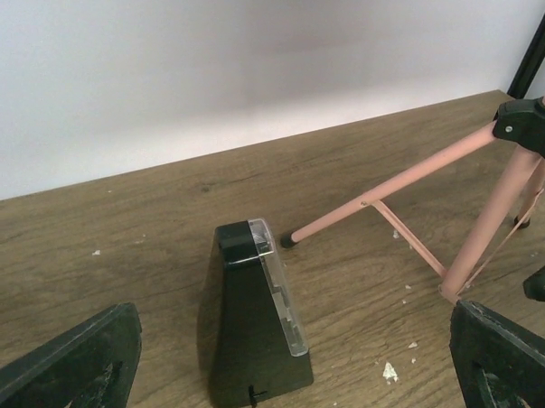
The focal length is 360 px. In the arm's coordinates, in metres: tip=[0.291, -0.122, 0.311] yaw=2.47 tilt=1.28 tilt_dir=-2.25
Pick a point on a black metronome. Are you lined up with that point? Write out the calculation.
Black metronome: at (251, 344)
Spot straight below the gripper: below the image
Offset right in the image ~ -0.032 m
Offset up in the image ~ 0.084 m
Image right, in the arm's axes = (cos(yaw), sin(yaw)) = (cos(2.47), sin(2.47)) = (-0.783, 0.622)
Image up, in the arm's axes = (-sin(yaw), cos(yaw)) = (-0.622, -0.783)
Move = offset right * image right + offset up * image up = -0.032 * (-0.783, 0.622) + 0.084 * (-0.622, -0.783) = (-0.027, -0.086) m
Target = tip + move = (0.291, -0.122) + (-0.027, -0.086) = (0.264, -0.208) m
Length of the move = sqrt((-0.027)**2 + (-0.086)**2) = 0.090 m
Lined up (within 0.02 m)? 0.090 >= 0.02, so no
